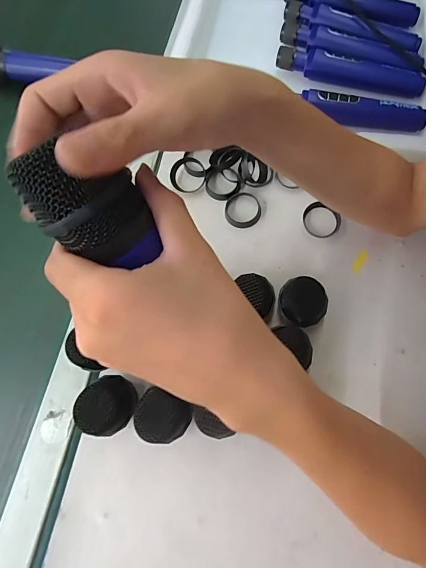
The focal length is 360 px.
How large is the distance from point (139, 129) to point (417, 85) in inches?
15.93

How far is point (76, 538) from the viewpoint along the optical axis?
38.5cm

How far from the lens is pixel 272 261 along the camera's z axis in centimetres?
40.9

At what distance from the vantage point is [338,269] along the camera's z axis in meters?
0.399

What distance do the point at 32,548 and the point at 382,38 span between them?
65.7 centimetres

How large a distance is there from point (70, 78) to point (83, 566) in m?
0.388

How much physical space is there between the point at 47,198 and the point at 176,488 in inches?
12.54

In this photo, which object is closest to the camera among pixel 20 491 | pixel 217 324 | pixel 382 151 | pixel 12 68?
pixel 217 324

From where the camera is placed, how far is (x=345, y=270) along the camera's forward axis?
1.305ft

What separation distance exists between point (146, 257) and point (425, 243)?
1.109 ft

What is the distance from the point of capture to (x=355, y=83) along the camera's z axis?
40.0 centimetres

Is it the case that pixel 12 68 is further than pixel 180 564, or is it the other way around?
pixel 12 68

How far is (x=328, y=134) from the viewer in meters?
0.246

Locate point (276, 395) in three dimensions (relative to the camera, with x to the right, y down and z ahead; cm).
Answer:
(3.2, 5.0, 18.3)

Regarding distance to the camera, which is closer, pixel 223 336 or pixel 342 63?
pixel 223 336

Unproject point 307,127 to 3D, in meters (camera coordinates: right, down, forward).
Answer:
(0.068, -0.113, 0.235)

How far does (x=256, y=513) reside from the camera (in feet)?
1.244

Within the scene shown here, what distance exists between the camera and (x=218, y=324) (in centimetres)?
17.9

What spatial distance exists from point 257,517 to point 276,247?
25.4 cm

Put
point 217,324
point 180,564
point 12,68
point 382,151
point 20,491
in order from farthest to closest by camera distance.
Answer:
point 12,68
point 20,491
point 180,564
point 382,151
point 217,324

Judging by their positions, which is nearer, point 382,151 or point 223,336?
point 223,336

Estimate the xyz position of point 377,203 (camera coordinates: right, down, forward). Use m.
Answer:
(0.151, -0.074, 0.303)

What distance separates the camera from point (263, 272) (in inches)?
16.03
